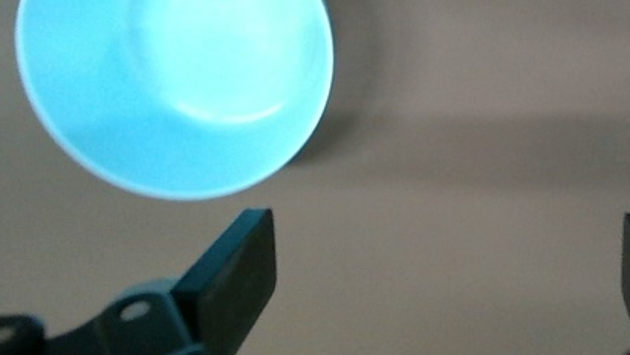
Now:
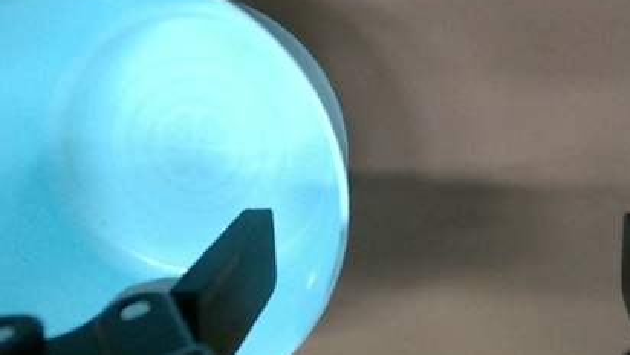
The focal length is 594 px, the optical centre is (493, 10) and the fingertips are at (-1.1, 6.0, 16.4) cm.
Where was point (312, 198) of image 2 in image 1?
[309, 61]
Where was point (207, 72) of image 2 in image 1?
out of view
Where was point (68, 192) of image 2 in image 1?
[132, 66]
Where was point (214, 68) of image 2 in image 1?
out of view
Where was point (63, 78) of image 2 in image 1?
out of view
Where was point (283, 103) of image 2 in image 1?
out of view
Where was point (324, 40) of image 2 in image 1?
out of view
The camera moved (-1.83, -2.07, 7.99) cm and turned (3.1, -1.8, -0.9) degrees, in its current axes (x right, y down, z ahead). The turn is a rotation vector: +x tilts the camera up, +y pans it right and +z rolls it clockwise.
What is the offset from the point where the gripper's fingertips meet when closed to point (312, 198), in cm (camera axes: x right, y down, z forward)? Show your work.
In image 1: (309, 61)
Lens distortion: small
Without the rotation = (309, 61) rotated by (-3.1, 1.8, 0.9) degrees = (327, 90)
Disparity in y = 90 − 198 = -108 px
Pixels from centre = 90 − 10 = 80 px
Depth = (focal length × move down − pixels from centre × move ahead) / disparity = (594 × (-2.07) − 80 × 7.99) / (-108) = (-1229.58 − 639.2) / (-108) = -1868.78 / (-108) = 17.3 cm
Right of the camera = (x − centre x) × depth / focal length = (312 − 493) × 17.3 / 594 = -5.3 cm
Down from the camera = (y − centre y) × depth / focal length = (198 − 10) × 17.3 / 594 = 5.5 cm
From the fingertips = (right, down, depth) − fingertips = (-5.3, 5.5, 17.3) − (-1.1, 6.0, 16.4) = (-4.2, -0.5, 0.9) cm
Between the fingers? maybe
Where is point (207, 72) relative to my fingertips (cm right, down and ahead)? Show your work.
In image 1: out of view, so can't triangulate
Depth ≈ 18.0 cm
Right of the camera = (x − centre x) × depth / focal length = (207 − 493) × 18.0 / 594 = -8.7 cm
Down from the camera = (y − centre y) × depth / focal length = (72 − 10) × 18.0 / 594 = 1.9 cm
From the fingertips = (right, down, depth) − fingertips = (-8.7, 1.9, 18.0) − (-1.1, 6.0, 16.4) = (-7.6, -4.1, 1.6) cm
Between the fingers? no
